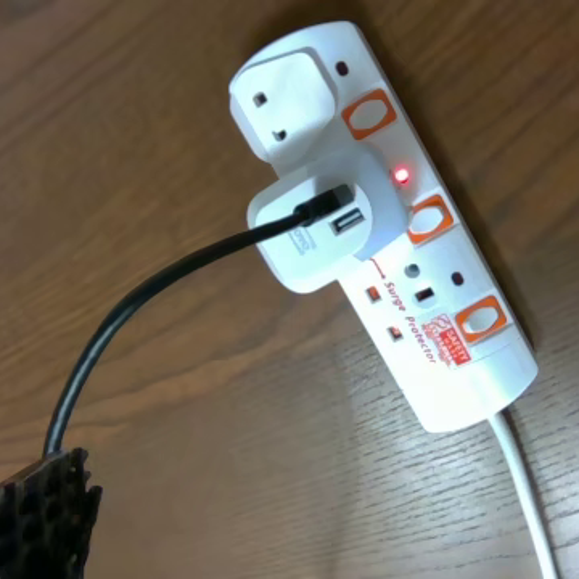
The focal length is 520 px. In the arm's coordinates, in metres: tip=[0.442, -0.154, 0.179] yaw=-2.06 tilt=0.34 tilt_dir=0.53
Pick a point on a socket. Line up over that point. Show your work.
Socket: at (433, 283)
Going straight down, the gripper lands at: (428, 279)
Error right in the picture ≈ 0.003 m
Error up in the picture ≈ -0.002 m
Picture right, in the arm's axes = (cos(yaw), sin(yaw)) = (cos(-2.06), sin(-2.06)) = (-0.470, -0.883)
Picture up, in the arm's axes = (-sin(yaw), cos(yaw)) = (0.883, -0.470)
Move = error right * picture right + error up * picture up = 0.003 * (-0.470, -0.883) + (-0.002) * (0.883, -0.470) = (-0.003, -0.002) m
Goal = tip + move = (0.442, -0.154) + (-0.003, -0.002) = (0.439, -0.156) m
Distance to move = sqrt((-0.003)^2 + (-0.002)^2) = 0.004 m
Lined up to begin with (within 0.02 m)? 0.004 < 0.02, so yes
